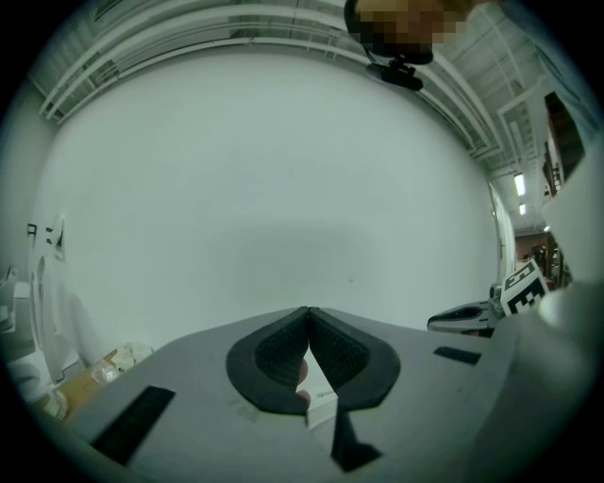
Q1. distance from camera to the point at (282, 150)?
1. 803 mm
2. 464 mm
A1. 2

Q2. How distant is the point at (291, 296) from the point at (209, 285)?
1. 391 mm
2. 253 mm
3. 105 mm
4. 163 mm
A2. 2

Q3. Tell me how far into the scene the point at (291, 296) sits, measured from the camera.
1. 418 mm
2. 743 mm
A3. 1

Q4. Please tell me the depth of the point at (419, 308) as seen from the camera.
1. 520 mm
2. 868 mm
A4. 1

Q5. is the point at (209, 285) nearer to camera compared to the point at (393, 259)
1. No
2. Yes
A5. 2

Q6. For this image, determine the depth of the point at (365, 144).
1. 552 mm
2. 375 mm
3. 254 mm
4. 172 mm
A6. 1

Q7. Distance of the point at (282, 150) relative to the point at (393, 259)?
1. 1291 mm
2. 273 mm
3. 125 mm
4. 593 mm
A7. 4

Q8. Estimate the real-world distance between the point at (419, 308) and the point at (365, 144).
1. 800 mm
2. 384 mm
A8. 1

